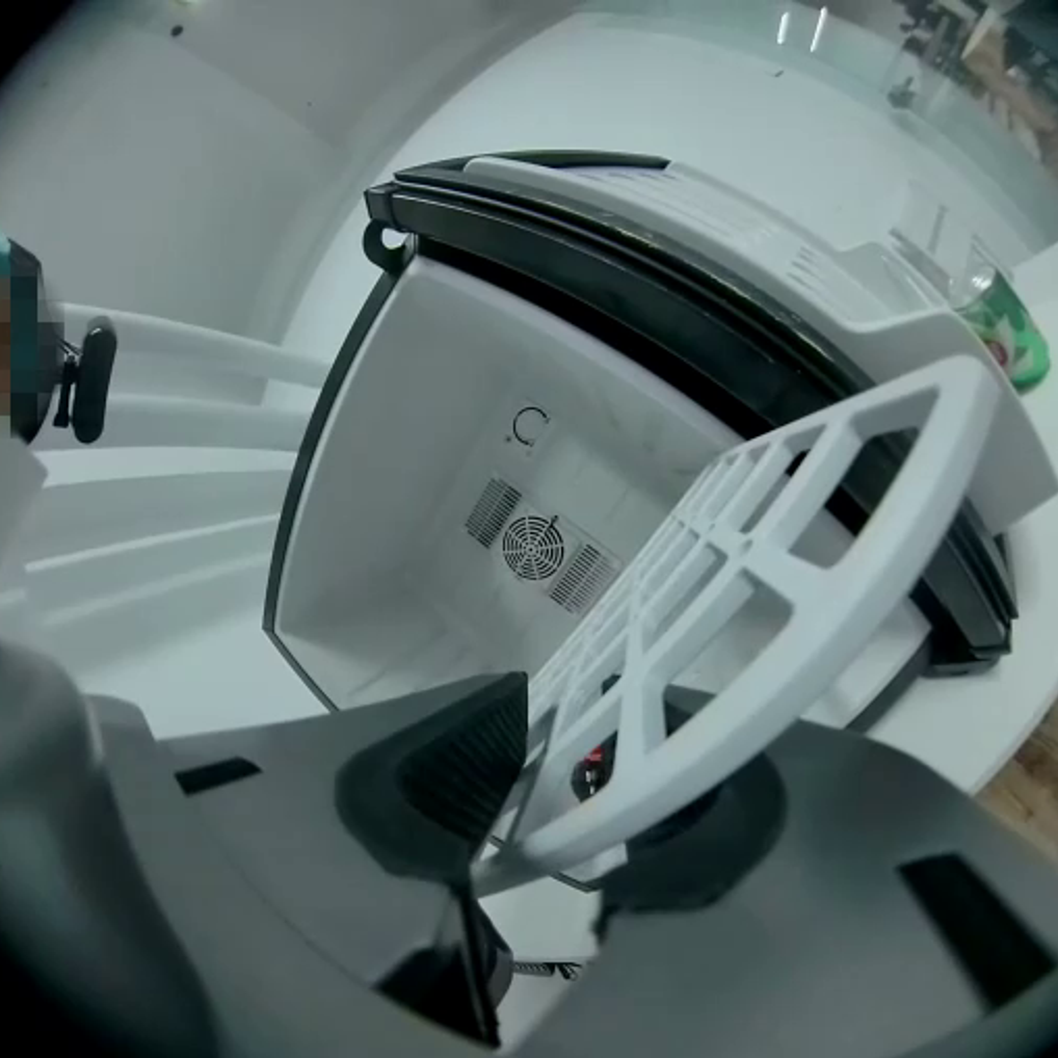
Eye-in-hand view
1. Looking at the picture, what's the actual width of the round fan vent, in centimeters?
7.9
